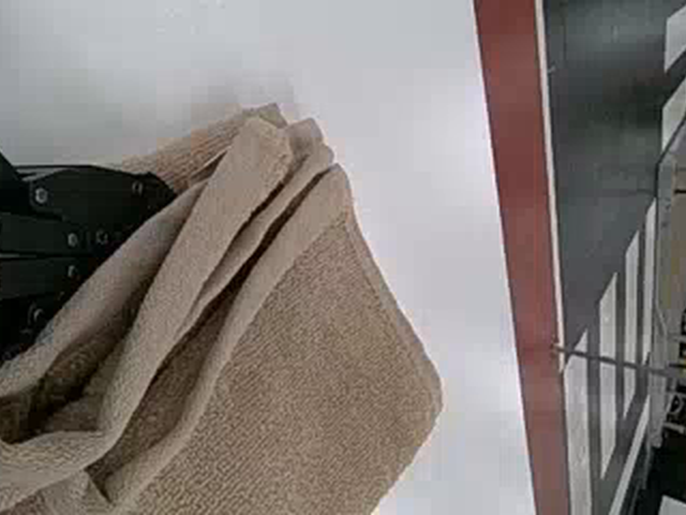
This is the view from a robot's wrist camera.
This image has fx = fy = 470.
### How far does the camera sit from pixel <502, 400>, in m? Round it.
approx. 0.40 m

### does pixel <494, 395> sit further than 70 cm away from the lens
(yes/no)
no

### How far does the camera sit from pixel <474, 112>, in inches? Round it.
approx. 12 in

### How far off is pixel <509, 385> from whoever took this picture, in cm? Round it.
approx. 40 cm

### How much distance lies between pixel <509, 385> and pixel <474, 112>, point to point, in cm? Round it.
approx. 23 cm

